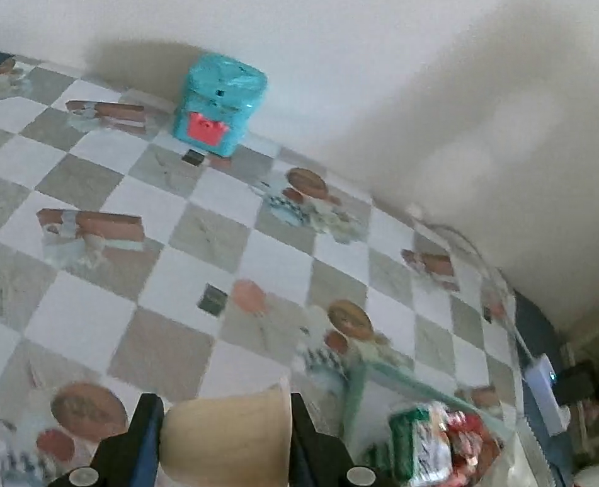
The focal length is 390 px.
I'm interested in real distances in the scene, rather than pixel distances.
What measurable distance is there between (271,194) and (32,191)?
0.792ft

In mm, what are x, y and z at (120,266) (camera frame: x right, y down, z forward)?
(-138, 16, 277)

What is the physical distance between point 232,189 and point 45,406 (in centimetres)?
27.0

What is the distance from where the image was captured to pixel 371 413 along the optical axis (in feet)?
0.991

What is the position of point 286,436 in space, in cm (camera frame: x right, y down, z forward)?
(-0.2, 4.7, 8.6)

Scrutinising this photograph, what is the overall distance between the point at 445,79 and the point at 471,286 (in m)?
0.271

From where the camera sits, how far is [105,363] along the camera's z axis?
8.95 inches

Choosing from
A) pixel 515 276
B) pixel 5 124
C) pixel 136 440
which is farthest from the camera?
pixel 515 276

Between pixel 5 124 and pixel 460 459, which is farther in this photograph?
pixel 5 124

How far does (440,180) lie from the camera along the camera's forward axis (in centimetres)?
48.8

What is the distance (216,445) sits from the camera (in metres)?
0.085

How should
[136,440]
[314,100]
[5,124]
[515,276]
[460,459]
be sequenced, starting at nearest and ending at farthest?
[136,440] → [460,459] → [5,124] → [314,100] → [515,276]

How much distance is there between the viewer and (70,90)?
37.6 cm

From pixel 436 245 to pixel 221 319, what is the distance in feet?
1.076

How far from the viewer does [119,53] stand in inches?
15.69

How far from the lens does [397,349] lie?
14.44 inches

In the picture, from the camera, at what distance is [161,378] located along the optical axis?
0.790ft

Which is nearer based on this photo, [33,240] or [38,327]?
[38,327]

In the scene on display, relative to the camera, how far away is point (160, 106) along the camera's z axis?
0.426 meters

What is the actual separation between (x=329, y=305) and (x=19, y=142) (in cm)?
34.4

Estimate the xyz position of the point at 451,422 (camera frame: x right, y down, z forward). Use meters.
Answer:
(0.141, 0.147, 0.297)

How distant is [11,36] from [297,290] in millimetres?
500
